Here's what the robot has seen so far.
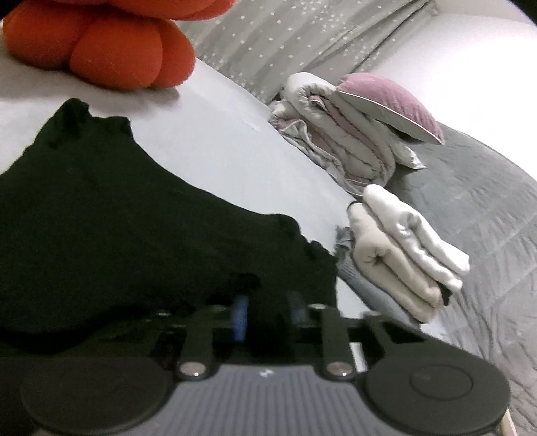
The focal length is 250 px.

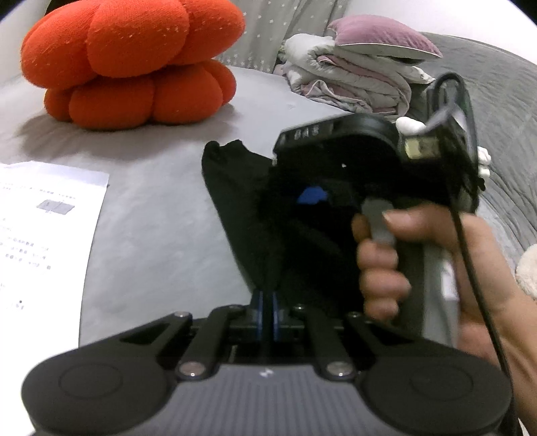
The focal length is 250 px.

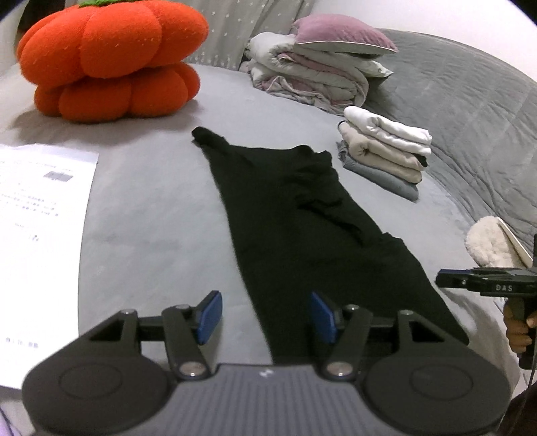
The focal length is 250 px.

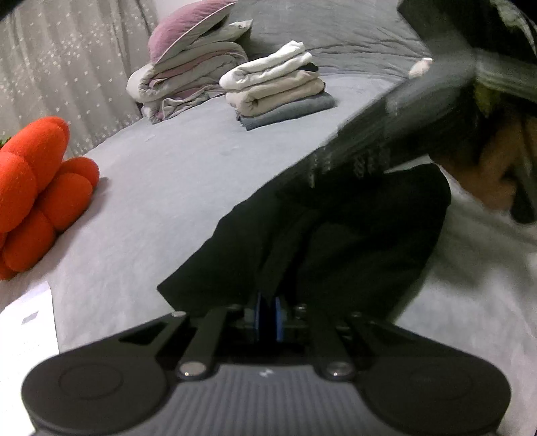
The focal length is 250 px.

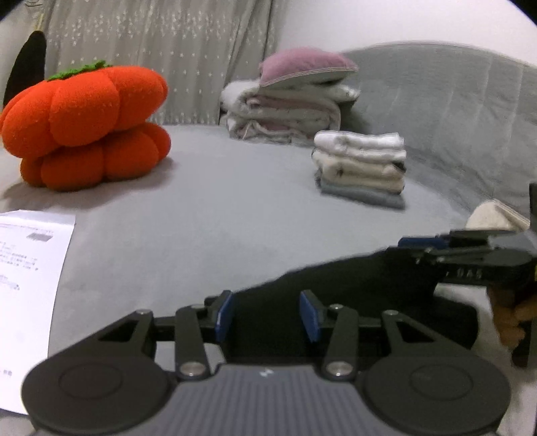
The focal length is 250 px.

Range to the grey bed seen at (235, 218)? approximately 0.338 m
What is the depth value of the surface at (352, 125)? approximately 1.060 m
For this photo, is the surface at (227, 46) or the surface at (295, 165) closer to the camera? the surface at (295, 165)
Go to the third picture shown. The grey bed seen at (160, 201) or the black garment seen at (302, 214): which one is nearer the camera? the grey bed
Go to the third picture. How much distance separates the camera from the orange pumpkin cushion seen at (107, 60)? approximately 0.218 m
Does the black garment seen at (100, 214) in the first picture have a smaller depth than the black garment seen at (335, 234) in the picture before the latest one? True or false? true
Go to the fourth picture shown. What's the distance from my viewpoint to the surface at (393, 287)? approximately 0.143 m
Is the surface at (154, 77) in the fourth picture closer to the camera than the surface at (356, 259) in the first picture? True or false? false
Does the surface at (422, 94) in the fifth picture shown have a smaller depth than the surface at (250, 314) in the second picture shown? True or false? false
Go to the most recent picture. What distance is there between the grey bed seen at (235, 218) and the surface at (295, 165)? approximately 0.412 m
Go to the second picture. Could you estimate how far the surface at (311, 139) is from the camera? approximately 0.135 m
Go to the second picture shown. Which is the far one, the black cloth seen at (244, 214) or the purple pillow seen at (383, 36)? the purple pillow
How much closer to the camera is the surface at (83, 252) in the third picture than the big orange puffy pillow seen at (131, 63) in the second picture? 0.039 m
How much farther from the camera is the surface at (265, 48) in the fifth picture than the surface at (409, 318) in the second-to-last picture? 1.784 m
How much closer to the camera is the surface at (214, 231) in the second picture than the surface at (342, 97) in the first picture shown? 0.484 m
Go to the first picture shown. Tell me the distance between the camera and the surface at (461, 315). approximately 0.506 m
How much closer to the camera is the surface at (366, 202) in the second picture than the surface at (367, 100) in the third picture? 0.864 m
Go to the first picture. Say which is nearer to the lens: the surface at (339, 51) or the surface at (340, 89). the surface at (340, 89)
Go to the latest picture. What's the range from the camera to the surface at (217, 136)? approximately 0.972 m
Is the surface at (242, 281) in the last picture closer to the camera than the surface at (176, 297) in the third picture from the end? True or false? false
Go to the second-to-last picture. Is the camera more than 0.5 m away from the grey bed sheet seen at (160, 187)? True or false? false
